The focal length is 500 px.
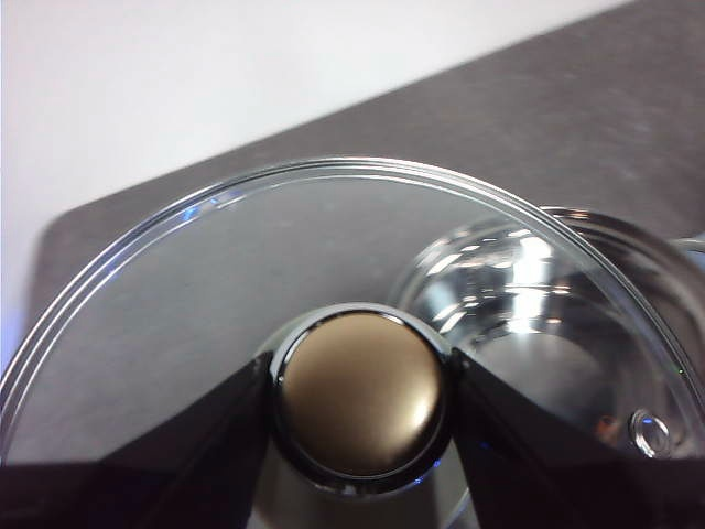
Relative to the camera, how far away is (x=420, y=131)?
2.482ft

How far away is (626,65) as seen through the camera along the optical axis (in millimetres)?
742

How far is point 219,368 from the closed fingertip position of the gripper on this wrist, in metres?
0.48

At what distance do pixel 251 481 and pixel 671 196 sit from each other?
61.8 centimetres

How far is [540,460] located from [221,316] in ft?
1.74

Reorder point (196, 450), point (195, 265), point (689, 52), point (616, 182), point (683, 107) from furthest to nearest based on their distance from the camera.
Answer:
1. point (689, 52)
2. point (683, 107)
3. point (616, 182)
4. point (195, 265)
5. point (196, 450)

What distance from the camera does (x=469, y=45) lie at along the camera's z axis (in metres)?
0.81

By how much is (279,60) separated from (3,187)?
1.453 ft

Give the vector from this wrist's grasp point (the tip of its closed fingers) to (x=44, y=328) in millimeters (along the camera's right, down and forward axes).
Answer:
(-94, -8, 16)

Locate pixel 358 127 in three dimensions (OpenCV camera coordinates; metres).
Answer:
(-0.003, -0.220, 0.798)

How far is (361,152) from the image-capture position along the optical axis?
755 mm

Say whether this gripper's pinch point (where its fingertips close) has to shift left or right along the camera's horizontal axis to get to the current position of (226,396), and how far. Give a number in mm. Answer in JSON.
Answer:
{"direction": "left", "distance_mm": 27}

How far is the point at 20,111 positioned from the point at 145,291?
32.3 centimetres

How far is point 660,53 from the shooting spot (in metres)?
0.74

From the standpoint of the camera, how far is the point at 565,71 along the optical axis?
0.77m

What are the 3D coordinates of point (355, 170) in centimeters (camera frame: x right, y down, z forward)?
(-0.2, -3.5, 18.3)

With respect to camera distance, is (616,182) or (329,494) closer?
(329,494)

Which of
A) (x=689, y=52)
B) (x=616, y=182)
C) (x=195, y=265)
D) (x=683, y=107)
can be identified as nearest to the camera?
(x=195, y=265)

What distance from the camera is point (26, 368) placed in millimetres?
146

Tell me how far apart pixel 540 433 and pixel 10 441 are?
0.464ft

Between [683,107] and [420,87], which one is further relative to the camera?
[420,87]

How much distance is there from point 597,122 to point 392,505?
2.254ft

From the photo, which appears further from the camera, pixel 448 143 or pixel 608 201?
pixel 448 143

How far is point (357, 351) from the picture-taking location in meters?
0.11

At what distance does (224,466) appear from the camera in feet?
0.30

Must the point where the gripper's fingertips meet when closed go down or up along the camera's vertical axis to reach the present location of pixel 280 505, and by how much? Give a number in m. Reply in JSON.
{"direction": "down", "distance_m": 0.029}

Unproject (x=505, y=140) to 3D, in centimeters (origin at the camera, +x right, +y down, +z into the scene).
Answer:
(20.2, -17.4, 70.0)
